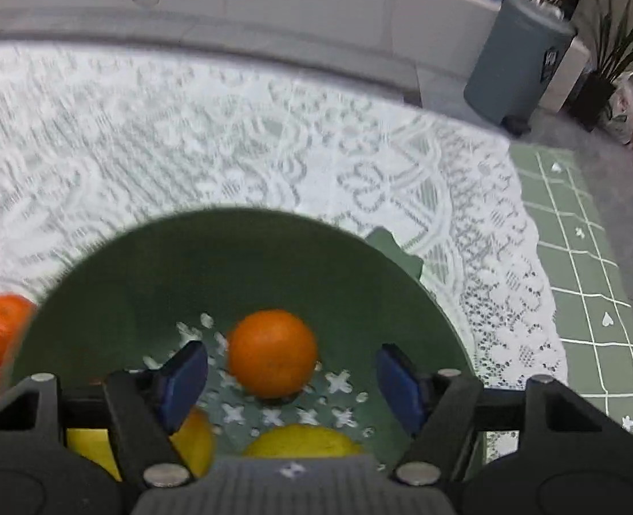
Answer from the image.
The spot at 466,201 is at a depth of 36.4 cm.
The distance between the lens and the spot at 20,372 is 13.7 cm.
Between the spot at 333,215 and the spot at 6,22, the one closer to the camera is the spot at 333,215.
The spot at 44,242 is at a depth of 25.5 cm.
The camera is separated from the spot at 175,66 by 40.6 cm.
